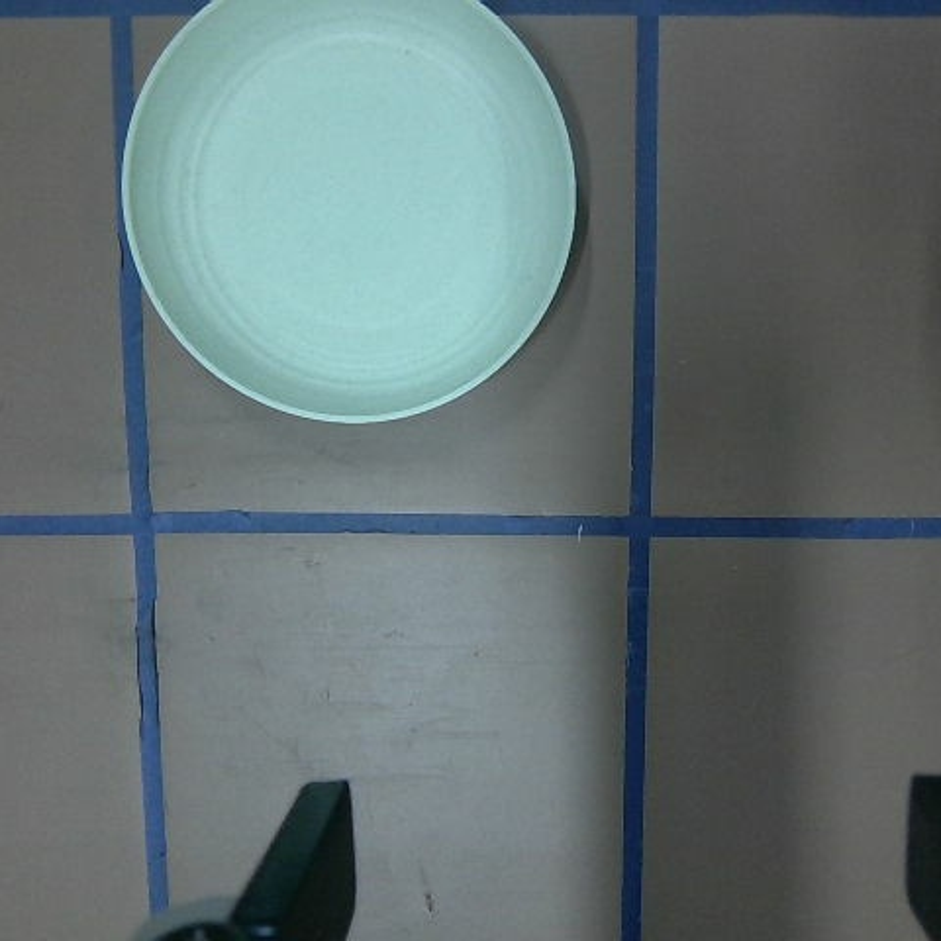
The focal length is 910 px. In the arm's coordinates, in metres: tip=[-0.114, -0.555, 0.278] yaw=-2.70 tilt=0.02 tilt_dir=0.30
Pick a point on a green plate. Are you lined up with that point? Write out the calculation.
Green plate: pixel (349, 171)
Going straight down, the gripper lands at: (593, 532)
Gap right in the image ≈ -0.112 m
Gap up in the image ≈ 0.171 m
Image right, in the arm's axes = (cos(yaw), sin(yaw)) = (cos(-2.70), sin(-2.70)) = (-0.904, -0.427)
Image up, in the arm's axes = (-sin(yaw), cos(yaw)) = (0.427, -0.904)
Move = gap right × image right + gap up × image up = -0.112 × (-0.904, -0.427) + 0.171 × (0.427, -0.904) = (0.174, -0.107) m
Goal = tip + move = (-0.114, -0.555) + (0.174, -0.107) = (0.060, -0.662) m
Length of the move = √(0.174² + (-0.107)²) = 0.204 m
Lined up (within 0.02 m)? 0.204 ≥ 0.02, so no
